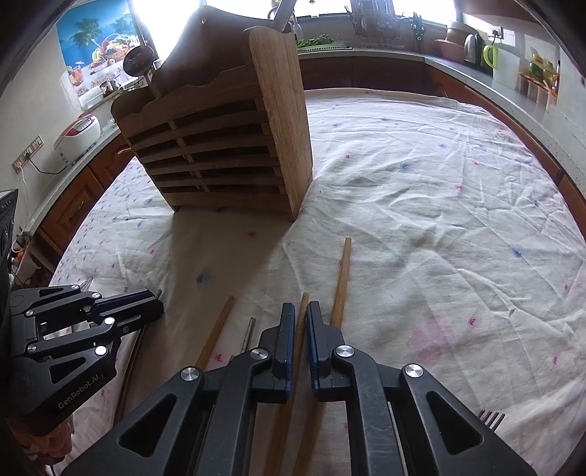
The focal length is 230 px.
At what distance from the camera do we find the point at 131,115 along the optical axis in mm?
117

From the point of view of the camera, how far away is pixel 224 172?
15.0cm

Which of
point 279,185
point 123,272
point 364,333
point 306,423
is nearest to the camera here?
point 306,423

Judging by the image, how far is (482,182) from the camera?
0.163 meters

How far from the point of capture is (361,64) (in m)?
0.750

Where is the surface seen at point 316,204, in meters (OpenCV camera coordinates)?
(0.015, -0.037, 0.176)

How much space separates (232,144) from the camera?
0.412 feet

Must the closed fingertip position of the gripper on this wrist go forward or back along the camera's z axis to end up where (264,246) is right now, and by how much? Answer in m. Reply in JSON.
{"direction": "forward", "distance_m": 0.032}

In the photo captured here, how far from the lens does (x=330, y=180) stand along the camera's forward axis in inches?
7.54

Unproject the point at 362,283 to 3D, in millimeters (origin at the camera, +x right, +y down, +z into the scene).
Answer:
(39, 19, 131)

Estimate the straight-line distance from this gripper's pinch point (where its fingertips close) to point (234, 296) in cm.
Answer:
4.4

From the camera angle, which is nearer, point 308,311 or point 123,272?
point 308,311

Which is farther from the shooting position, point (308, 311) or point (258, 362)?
point (308, 311)

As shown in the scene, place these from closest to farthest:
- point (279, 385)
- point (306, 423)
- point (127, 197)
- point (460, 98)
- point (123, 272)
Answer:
1. point (279, 385)
2. point (306, 423)
3. point (123, 272)
4. point (127, 197)
5. point (460, 98)

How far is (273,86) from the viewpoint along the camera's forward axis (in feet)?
0.327

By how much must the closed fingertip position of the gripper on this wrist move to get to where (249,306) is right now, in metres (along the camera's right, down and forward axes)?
(-0.031, -0.002, 0.006)

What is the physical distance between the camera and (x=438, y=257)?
13.0 cm

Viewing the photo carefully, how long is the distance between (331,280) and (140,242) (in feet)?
0.634

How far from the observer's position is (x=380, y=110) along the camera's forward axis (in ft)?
0.926

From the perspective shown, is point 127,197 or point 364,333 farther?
point 127,197

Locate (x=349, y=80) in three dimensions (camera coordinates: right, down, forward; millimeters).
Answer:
(251, -825, 836)

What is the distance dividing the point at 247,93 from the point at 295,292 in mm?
117

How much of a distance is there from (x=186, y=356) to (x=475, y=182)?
28.5 centimetres

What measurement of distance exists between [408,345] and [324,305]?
0.177 feet

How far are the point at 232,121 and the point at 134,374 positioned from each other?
0.603 feet

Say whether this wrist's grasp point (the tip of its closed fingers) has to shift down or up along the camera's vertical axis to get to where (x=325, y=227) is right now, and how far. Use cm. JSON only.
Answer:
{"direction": "up", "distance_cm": 5.3}

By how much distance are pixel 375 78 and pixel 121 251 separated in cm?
116.1
